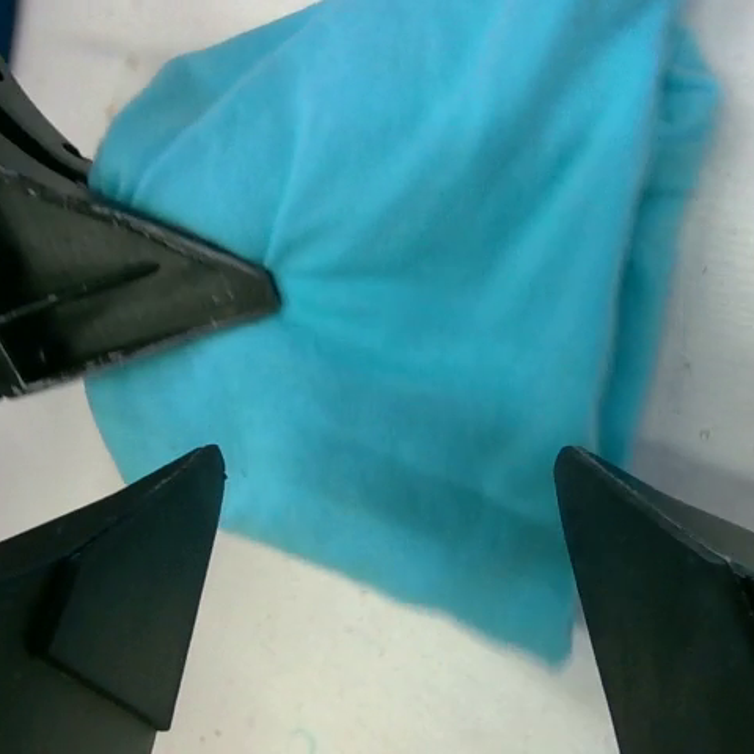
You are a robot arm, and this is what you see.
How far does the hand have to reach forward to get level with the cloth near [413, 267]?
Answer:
The along-axis distance from the fingertips to the cloth near [413, 267] works out to 0.058m.
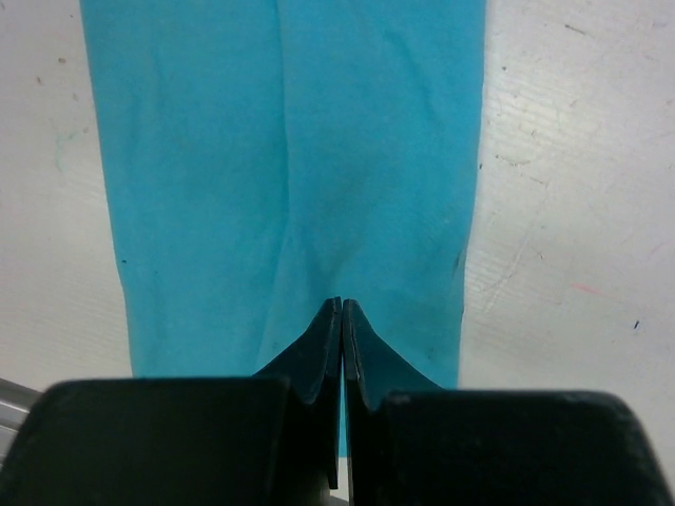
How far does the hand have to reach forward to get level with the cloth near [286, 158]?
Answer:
The along-axis distance from the fingertips to the cloth near [286, 158] works out to 0.076m.
